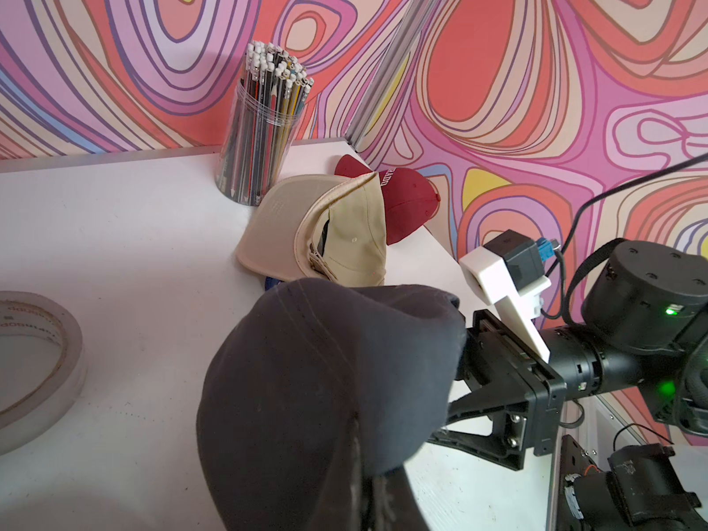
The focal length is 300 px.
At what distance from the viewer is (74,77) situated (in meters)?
0.34

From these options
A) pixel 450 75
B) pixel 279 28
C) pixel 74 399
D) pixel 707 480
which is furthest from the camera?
pixel 450 75

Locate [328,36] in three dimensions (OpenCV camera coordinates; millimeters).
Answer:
(-45, -386, 531)

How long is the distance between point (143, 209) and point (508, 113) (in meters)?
0.65

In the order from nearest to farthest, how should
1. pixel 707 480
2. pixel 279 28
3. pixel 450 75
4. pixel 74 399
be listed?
pixel 74 399 < pixel 707 480 < pixel 279 28 < pixel 450 75

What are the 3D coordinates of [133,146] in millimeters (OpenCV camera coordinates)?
(-313, -159, 430)

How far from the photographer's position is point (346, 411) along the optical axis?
0.09 m

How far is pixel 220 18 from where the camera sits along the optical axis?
0.39 meters

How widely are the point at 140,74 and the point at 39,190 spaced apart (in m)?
0.17

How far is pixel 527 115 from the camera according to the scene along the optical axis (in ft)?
1.87

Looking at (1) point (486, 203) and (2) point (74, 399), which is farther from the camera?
(1) point (486, 203)

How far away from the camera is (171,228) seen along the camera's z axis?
1.245 feet

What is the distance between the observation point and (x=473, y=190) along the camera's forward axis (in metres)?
0.68

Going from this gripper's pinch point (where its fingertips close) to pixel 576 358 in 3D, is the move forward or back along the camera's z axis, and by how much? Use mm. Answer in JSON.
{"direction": "forward", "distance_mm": 131}

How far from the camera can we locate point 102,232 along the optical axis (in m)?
0.34

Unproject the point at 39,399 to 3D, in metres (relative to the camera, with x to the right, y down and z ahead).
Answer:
(-0.209, 0.083, 0.205)

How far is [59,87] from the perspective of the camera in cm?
33.5

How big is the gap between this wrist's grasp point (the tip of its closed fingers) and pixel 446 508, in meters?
0.34

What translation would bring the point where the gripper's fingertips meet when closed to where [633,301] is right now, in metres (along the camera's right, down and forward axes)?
(0.198, -0.025, 0.111)

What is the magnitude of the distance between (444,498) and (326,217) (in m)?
0.36

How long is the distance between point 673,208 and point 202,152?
0.80 metres

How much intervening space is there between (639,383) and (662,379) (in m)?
0.02

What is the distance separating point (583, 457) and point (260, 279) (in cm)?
58.6

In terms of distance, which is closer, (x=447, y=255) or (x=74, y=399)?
(x=74, y=399)

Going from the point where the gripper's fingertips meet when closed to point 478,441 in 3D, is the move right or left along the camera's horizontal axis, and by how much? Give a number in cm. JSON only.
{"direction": "right", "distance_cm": 8.7}

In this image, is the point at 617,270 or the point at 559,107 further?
the point at 559,107

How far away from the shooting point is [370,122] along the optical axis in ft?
2.56
